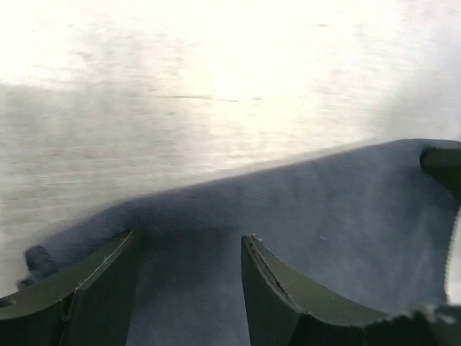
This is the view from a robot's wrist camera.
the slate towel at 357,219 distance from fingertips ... 132 mm
